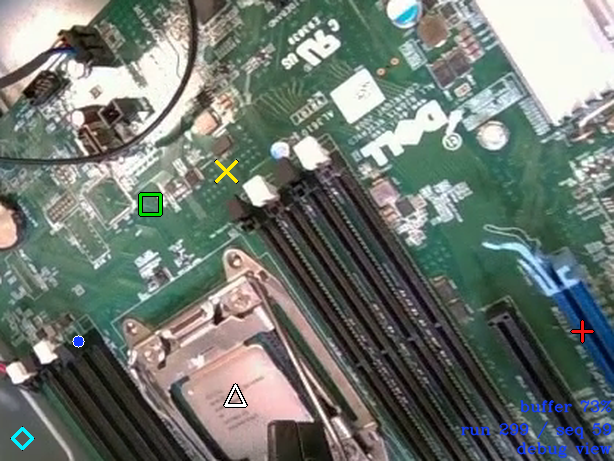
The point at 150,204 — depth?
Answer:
about 21 centimetres
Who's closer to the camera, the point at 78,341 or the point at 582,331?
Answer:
the point at 582,331
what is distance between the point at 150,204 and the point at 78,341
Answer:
about 6 centimetres
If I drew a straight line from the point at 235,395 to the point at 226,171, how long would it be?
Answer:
about 8 centimetres
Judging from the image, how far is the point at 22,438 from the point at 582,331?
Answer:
about 22 centimetres
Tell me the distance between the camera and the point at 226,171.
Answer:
about 20 centimetres
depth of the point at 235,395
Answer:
about 21 centimetres
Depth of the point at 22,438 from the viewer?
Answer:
about 23 centimetres
